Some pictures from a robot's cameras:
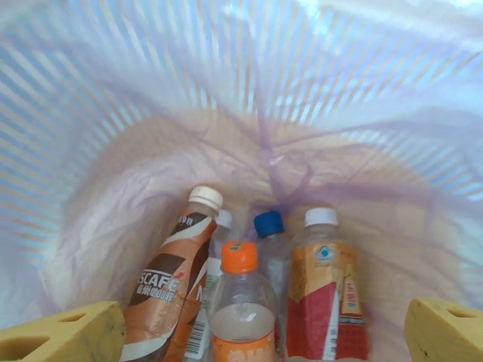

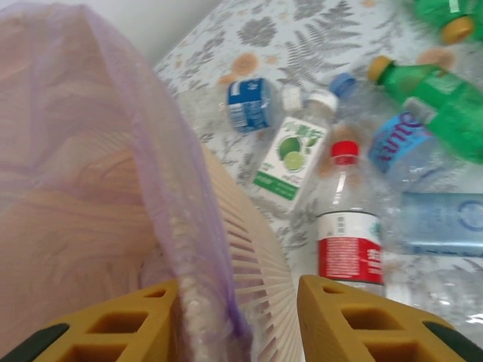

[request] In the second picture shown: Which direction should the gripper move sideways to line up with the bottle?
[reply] right
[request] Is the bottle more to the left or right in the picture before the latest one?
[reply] left
